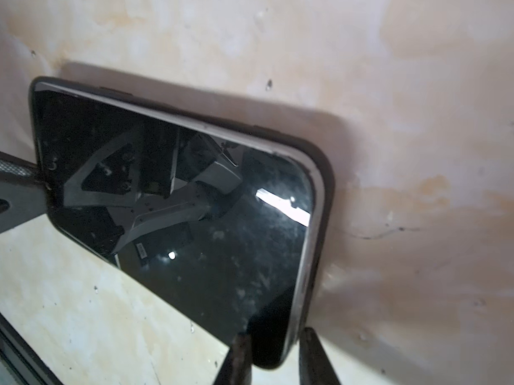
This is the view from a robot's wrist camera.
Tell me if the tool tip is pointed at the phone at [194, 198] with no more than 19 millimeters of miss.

no

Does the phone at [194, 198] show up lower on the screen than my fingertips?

no

